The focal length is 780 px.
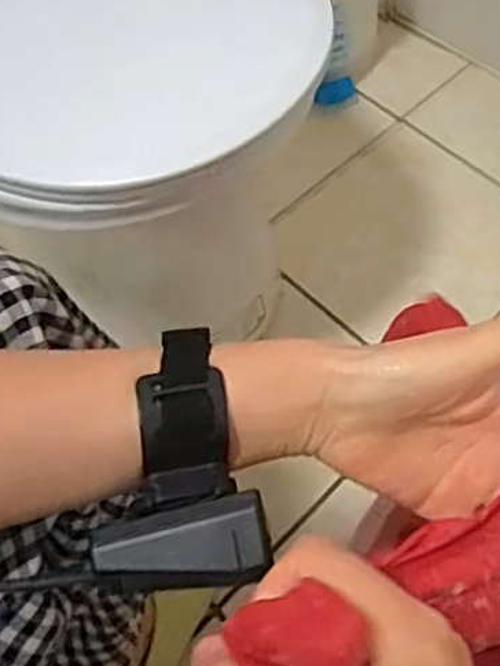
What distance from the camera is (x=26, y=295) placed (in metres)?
0.392

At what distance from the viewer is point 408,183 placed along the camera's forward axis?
105.1 cm

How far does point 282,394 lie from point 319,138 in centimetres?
81.3

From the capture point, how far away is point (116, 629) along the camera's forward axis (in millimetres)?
545

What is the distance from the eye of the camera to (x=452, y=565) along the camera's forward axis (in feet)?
1.031

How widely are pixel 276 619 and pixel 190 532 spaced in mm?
106

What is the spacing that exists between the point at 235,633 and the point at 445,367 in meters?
0.138

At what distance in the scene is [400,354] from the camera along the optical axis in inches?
12.92

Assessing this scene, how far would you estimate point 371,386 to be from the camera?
0.330 m

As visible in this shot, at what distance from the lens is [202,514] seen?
1.099 feet

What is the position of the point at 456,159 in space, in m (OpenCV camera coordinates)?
(0.291, -0.244, 1.037)

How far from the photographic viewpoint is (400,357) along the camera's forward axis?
327mm

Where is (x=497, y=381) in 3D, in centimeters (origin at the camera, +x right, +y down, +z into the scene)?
(10.9, 2.0, 33.3)

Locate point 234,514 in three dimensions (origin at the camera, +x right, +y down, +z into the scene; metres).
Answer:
(-0.004, 0.070, 0.334)

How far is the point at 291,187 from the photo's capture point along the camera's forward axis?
41.93 inches
